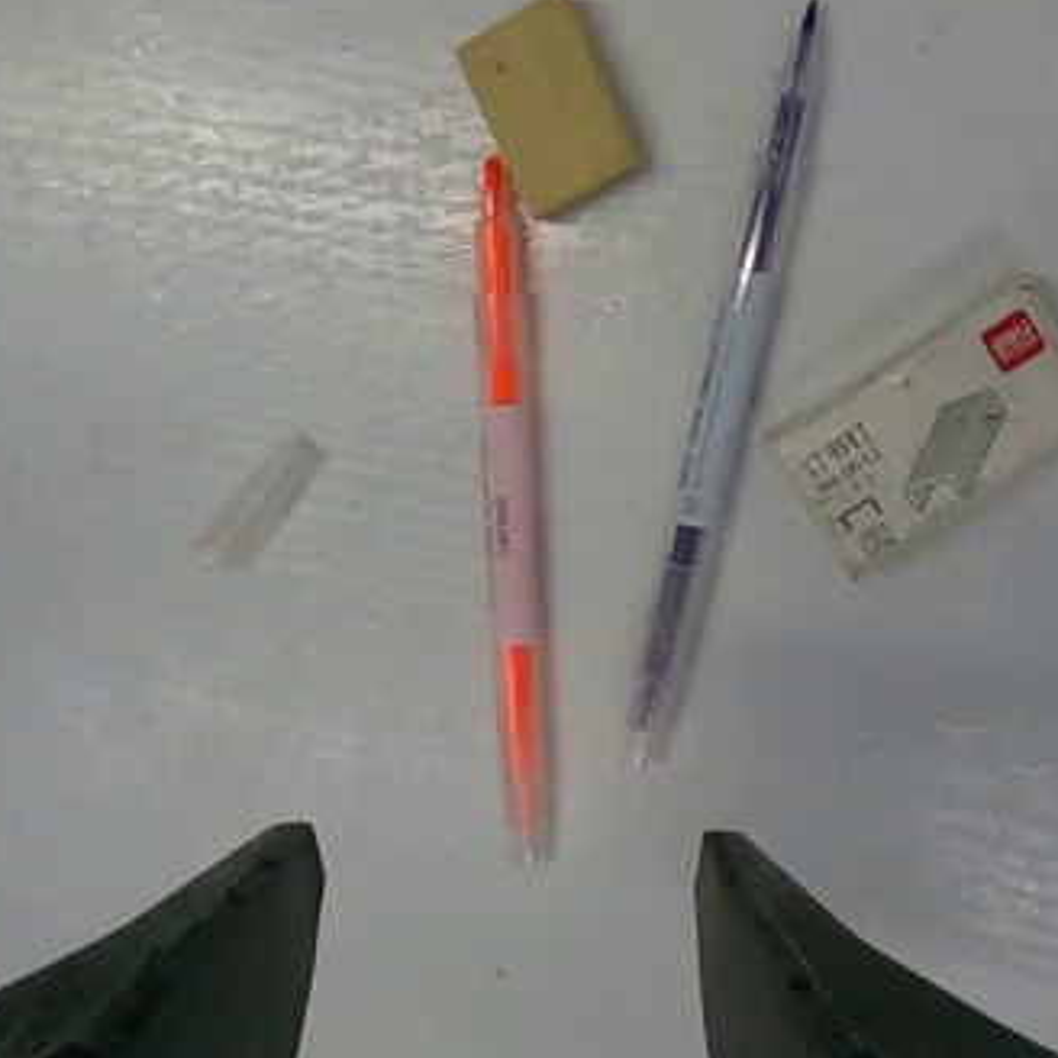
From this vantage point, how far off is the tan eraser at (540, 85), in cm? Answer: 22.3 cm
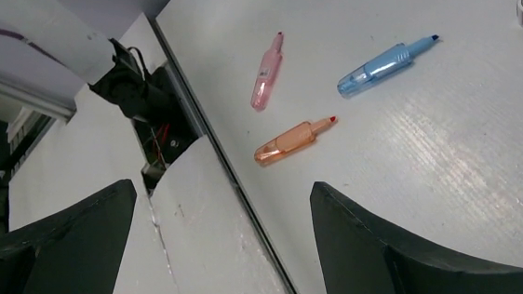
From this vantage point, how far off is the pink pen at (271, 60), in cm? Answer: 50.7 cm
